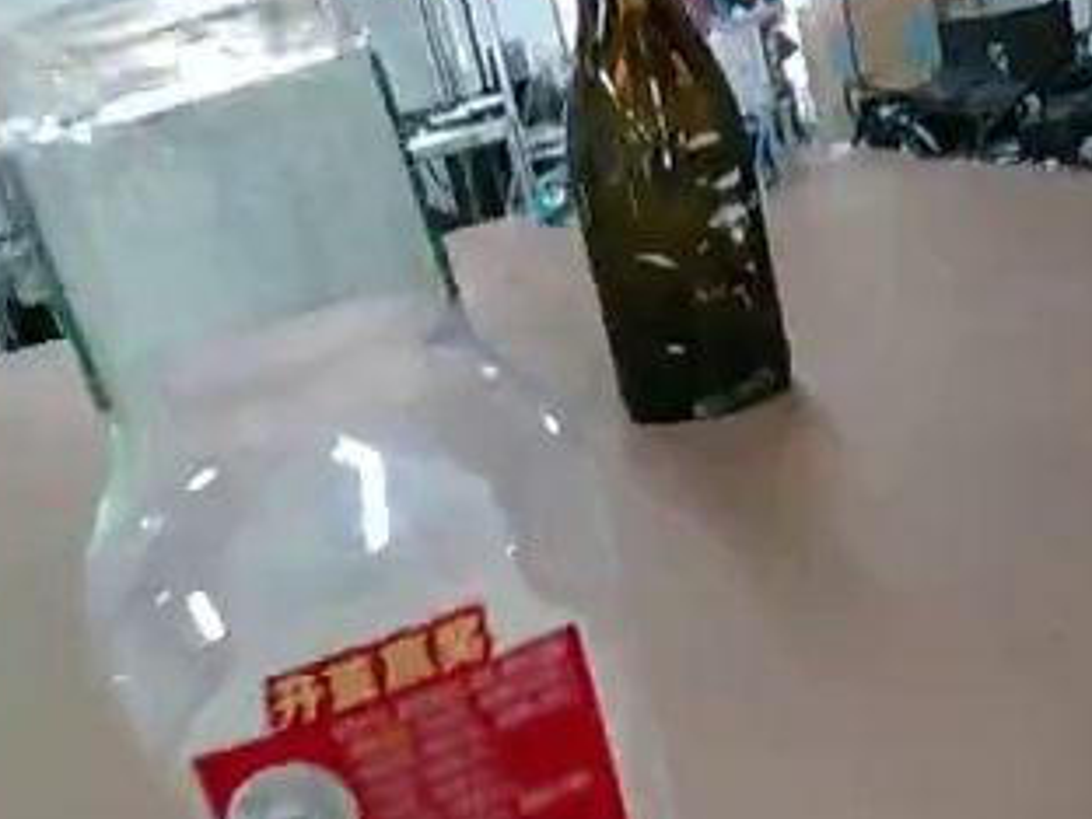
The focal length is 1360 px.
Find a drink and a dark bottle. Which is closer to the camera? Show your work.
Drink: pixel (348, 600), depth ≈ 12.3 cm
Dark bottle: pixel (659, 141), depth ≈ 60.5 cm
Comparison: 12.3 < 60.5
Closer to the camera: drink
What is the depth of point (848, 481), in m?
0.512
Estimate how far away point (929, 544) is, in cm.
44.0
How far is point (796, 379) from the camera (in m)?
0.667
